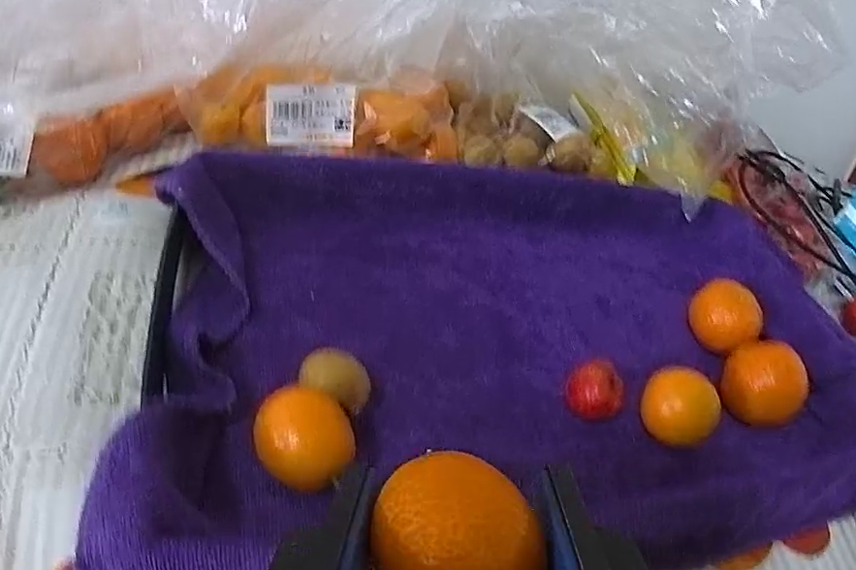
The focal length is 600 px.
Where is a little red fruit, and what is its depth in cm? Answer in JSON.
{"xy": [595, 391], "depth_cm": 23.3}
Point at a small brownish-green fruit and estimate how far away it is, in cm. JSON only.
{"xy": [336, 379], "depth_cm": 20.3}
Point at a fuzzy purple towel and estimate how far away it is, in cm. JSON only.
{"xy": [487, 277], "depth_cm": 29.7}
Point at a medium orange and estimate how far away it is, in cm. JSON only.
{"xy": [304, 437], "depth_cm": 17.7}
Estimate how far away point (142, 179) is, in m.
0.296
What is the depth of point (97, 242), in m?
0.251
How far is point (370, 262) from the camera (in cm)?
28.6
